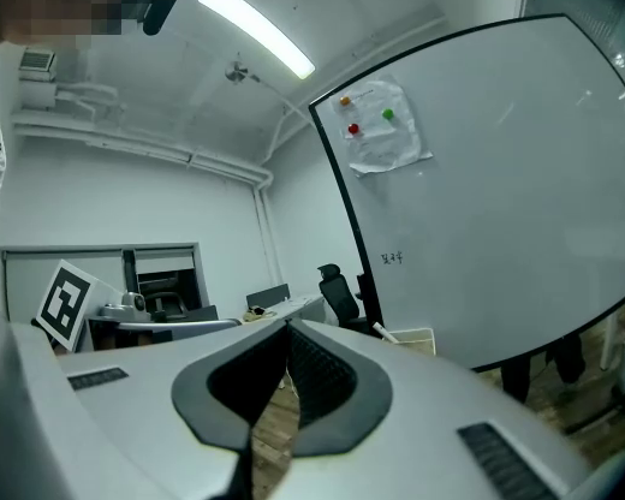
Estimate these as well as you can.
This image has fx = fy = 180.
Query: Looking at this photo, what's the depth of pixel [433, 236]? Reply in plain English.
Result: I'd estimate 1.3 ft.
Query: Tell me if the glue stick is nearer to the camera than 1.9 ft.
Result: I don't see a glue stick.
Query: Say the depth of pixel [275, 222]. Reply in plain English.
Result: Somewhere near 10.0 ft.
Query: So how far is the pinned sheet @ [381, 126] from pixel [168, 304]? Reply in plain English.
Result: Somewhere around 4.6 ft.
